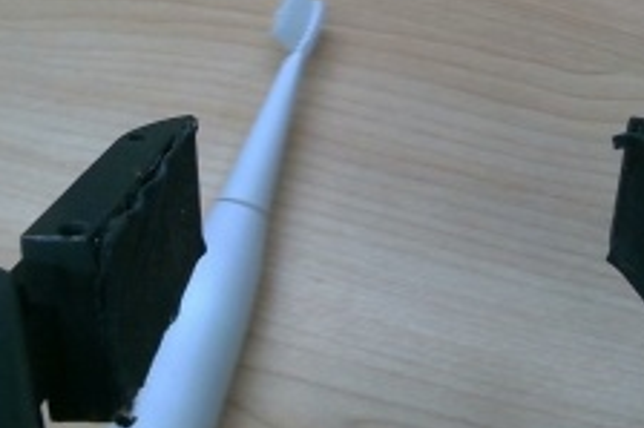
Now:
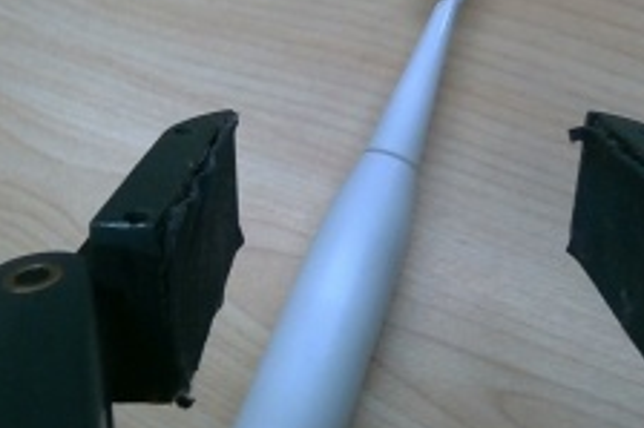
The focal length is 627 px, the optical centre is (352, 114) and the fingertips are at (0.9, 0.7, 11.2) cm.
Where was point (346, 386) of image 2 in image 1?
out of view
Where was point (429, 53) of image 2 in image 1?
[278, 103]
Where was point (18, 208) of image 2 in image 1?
out of view
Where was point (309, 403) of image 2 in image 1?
out of view
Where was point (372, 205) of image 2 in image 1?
[223, 252]
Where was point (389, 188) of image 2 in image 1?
[240, 234]
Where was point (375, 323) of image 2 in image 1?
[229, 366]
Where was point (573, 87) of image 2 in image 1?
[418, 125]
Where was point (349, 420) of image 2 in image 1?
out of view
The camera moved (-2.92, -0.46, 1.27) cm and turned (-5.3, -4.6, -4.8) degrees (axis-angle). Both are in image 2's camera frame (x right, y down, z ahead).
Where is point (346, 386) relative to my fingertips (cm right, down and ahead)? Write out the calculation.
Same point in image 1: out of view, so can't triangulate
Estimated depth: about 14.3 cm
Right of the camera = (x - centre x) * depth / focal length = (346 - 352) * 14.3 / 627 = -0.1 cm
Down from the camera = (y - centre y) * depth / focal length = (386 - 114) * 14.3 / 627 = 6.2 cm
Offset = (right, down, depth) - fingertips = (-0.1, 6.2, 14.3) - (0.9, 0.7, 11.2) = (-1.0, 5.5, 3.1) cm
Between the fingers? no
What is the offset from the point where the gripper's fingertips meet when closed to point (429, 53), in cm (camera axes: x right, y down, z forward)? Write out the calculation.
Same point in image 1: (278, 103)
Lens distortion: small
With the camera's turn undone = (278, 103) rotated by (5.3, 4.6, 4.8) degrees = (332, 41)
Shift in x = 332 - 429 = -97 px
Pixels from centre = 332 - 352 = -20 px
Depth = (focal length * move right - pixels from centre * move ahead) / shift = (627 * (-2.92) - (-20) * 1.27) / (-97) = (-1830.84 - (-25.4)) / (-97) = -1805.44 / (-97) = 18.6 cm
Right of the camera = (x - centre x) * depth / focal length = (429 - 352) * 18.6 / 627 = 2.3 cm
Down from the camera = (y - centre y) * depth / focal length = (53 - 114) * 18.6 / 627 = -1.8 cm
Offset = (right, down, depth) - fingertips = (2.3, -1.8, 18.6) - (0.9, 0.7, 11.2) = (1.4, -2.5, 7.4) cm
Between the fingers? no
